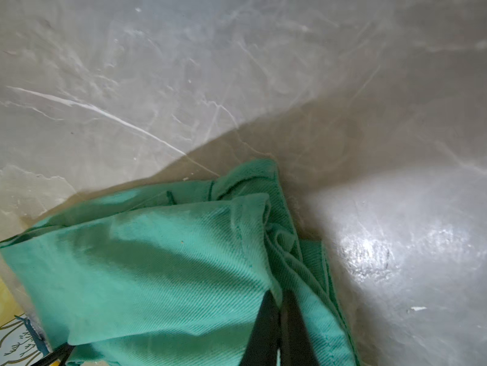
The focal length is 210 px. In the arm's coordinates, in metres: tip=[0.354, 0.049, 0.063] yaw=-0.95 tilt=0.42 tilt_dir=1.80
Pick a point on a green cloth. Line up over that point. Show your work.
Green cloth: pixel (146, 238)
Where the gripper would land: (301, 244)
Error right in the picture ≈ -0.121 m
Error up in the picture ≈ -0.012 m (measured in the arm's xy plane; from this camera angle, the point appears above the landing spot)
Picture right, in the arm's axes = (cos(yaw), sin(yaw)) = (cos(-0.95), sin(-0.95)) = (0.582, -0.813)
Picture up, in the arm's axes = (-sin(yaw), cos(yaw)) = (0.813, 0.582)
Move = error right × picture right + error up × picture up = -0.121 × (0.582, -0.813) + (-0.012) × (0.813, 0.582) = (-0.080, 0.091) m
New position = tip + move = (0.354, 0.049) + (-0.080, 0.091) = (0.274, 0.140) m
Length of the move = √((-0.080)² + 0.091²) = 0.121 m
Already lined up (within 0.02 m)? 0.121 ≥ 0.02, so no
